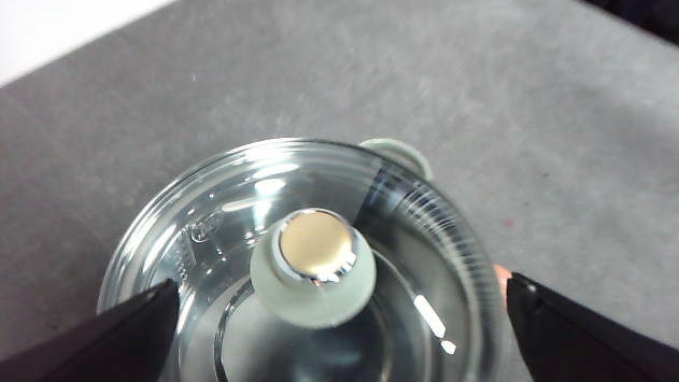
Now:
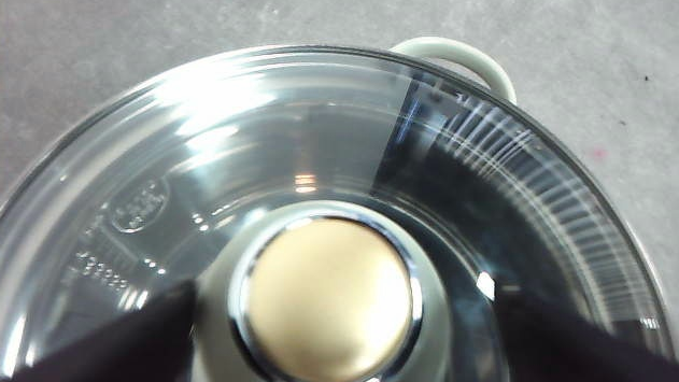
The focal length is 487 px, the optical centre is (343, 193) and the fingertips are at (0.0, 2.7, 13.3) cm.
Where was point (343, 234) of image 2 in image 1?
[326, 222]
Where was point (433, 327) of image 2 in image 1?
[363, 269]
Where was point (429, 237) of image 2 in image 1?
[386, 265]
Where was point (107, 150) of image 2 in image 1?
[202, 185]
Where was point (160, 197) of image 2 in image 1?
[216, 222]
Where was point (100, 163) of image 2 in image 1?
[197, 191]
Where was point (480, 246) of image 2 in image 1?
[415, 273]
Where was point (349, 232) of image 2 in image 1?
[330, 219]
